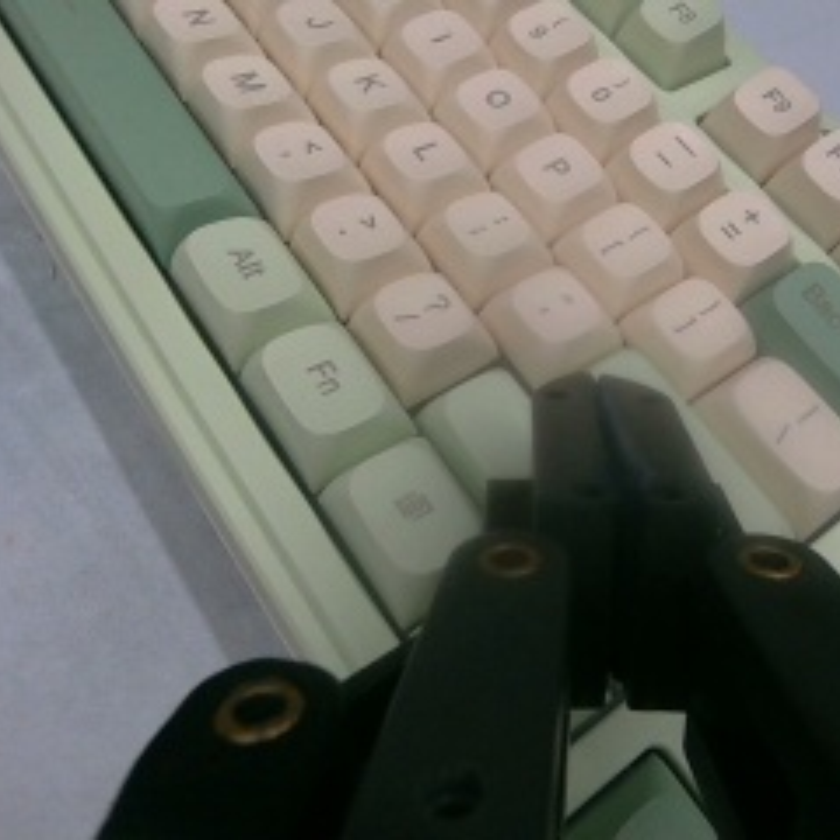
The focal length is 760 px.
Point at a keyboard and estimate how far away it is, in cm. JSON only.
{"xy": [397, 204], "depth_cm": 13.0}
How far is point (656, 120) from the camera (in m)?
0.14
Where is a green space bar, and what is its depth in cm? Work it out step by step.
Location: (173, 183)
Endpoints: (81, 137), (166, 82)
Span in pixels = √((166 - 81)² + (137 - 82)²) = 101 px
Real span ≈ 1.7 cm
Depth = focal length · real span / span in pixels = 760 · 1.7 / 101 = 12.8 cm
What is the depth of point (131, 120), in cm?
12.6
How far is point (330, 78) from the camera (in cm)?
13.7
